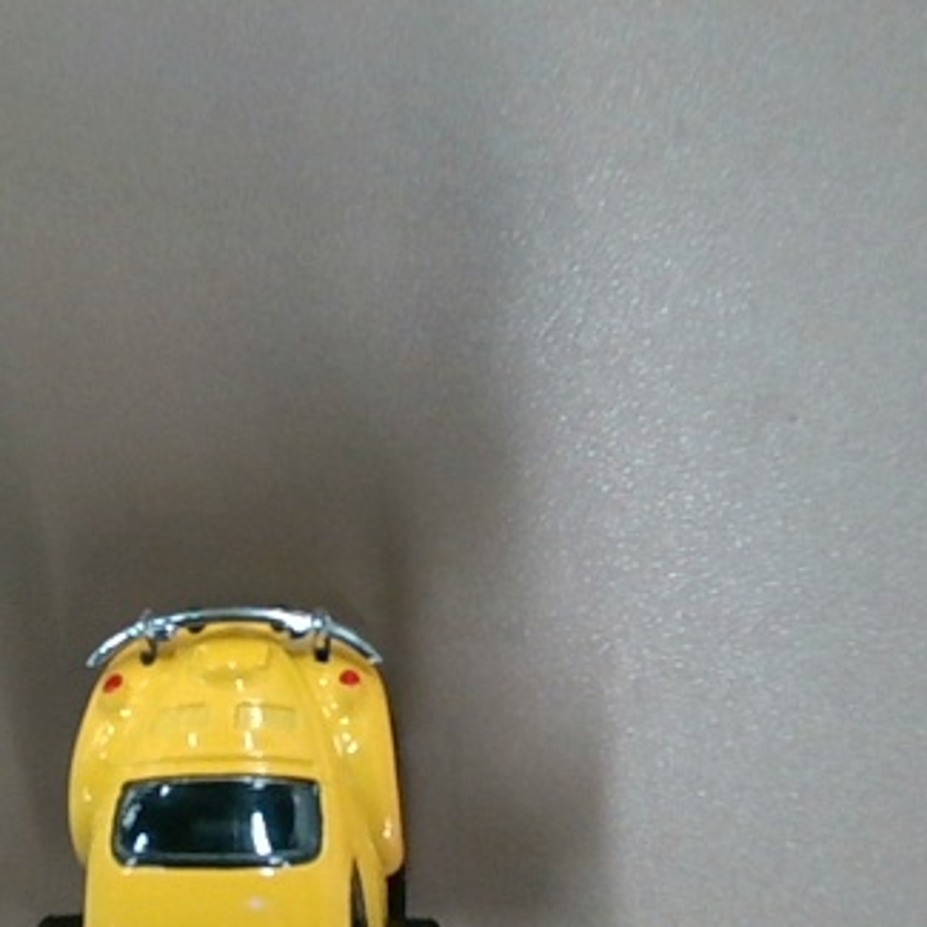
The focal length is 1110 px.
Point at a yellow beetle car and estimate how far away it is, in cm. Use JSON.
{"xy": [235, 831], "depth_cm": 13.2}
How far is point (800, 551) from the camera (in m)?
0.15
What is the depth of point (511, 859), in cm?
15.7
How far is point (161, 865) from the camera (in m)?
0.13
